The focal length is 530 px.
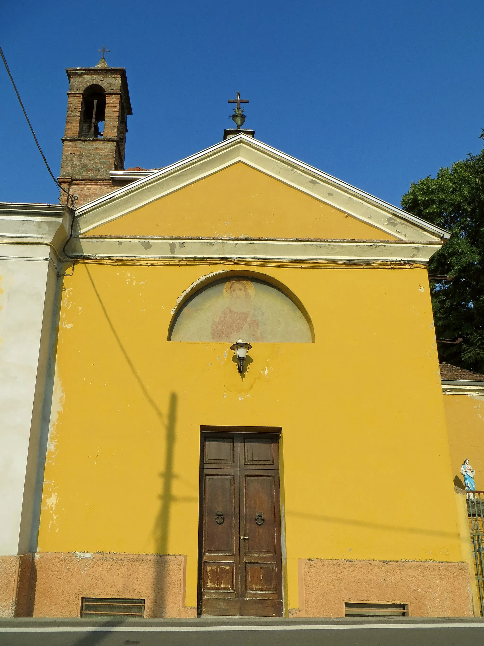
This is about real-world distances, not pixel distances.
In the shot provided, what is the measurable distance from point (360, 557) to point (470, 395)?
599 cm

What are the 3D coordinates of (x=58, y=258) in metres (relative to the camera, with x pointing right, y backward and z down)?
(-2.88, -8.34, -1.02)

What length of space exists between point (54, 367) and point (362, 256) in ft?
16.7

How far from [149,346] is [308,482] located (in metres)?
3.06

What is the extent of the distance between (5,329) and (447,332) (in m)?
17.1

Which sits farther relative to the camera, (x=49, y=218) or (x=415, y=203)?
(x=415, y=203)

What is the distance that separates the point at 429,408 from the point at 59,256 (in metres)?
6.12

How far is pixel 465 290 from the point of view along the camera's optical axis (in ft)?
67.0

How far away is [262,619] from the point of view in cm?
702

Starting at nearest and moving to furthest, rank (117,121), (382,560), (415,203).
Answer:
(382,560), (117,121), (415,203)

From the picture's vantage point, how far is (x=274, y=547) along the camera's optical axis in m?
7.50

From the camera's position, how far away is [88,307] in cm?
820

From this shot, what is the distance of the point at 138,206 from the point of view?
28.5 feet

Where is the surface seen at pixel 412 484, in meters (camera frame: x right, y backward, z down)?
(2.41, -7.50, 2.28)

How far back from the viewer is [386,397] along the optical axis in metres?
7.88

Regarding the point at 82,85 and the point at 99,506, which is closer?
the point at 99,506

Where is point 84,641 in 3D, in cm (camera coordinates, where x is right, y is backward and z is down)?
(-172, -580, 348)

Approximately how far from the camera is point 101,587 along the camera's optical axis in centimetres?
702

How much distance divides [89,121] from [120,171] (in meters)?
4.38

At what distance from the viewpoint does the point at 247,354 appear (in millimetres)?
8000

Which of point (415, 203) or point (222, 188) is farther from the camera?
point (415, 203)

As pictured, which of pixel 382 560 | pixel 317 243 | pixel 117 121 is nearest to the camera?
pixel 382 560

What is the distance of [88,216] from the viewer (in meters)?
8.52
